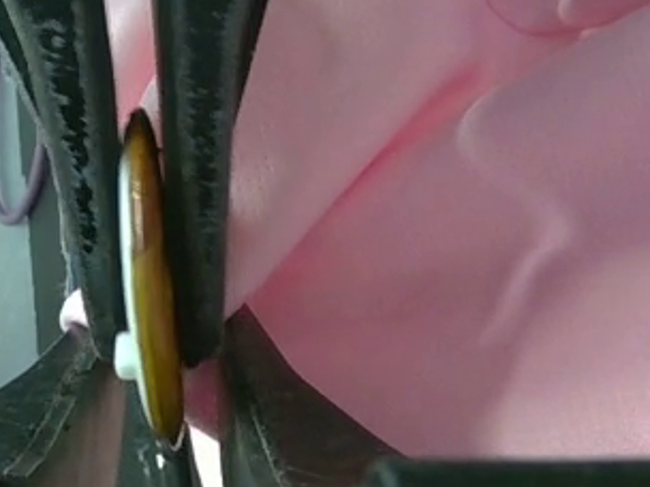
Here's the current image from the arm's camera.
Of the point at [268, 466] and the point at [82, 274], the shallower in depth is the point at [268, 466].
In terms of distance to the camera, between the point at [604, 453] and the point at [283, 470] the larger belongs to the point at [604, 453].
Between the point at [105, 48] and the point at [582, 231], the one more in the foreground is the point at [105, 48].
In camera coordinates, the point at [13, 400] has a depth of 9.3 centimetres.
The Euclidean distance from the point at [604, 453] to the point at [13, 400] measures 11.1 centimetres.
